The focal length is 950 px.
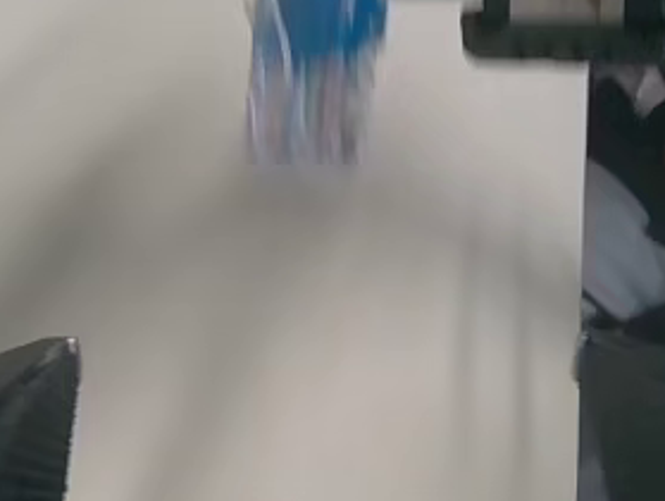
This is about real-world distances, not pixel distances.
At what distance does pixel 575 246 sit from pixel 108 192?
220 millimetres

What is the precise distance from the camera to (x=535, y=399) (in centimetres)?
30.8

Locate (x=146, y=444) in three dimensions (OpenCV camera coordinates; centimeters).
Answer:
(-4.2, 4.4, 20.6)

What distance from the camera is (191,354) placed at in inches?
9.26

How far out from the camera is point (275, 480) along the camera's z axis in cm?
22.0

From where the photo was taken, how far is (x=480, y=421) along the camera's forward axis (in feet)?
0.932

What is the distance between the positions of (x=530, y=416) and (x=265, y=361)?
98mm

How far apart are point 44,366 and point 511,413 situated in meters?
0.226

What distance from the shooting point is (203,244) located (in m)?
0.269

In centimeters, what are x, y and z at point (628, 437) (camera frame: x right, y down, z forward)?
(2.8, 1.8, 9.2)

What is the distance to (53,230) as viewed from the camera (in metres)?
0.240

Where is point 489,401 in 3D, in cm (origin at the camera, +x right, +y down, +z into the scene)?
(4.8, 4.7, 29.2)

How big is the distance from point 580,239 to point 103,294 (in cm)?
24.3

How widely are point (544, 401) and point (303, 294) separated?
0.091 metres

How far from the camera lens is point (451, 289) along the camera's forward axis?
32.5 cm

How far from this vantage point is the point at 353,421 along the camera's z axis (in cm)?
25.1

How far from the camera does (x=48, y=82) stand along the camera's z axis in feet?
0.925

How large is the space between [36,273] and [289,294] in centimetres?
7.6
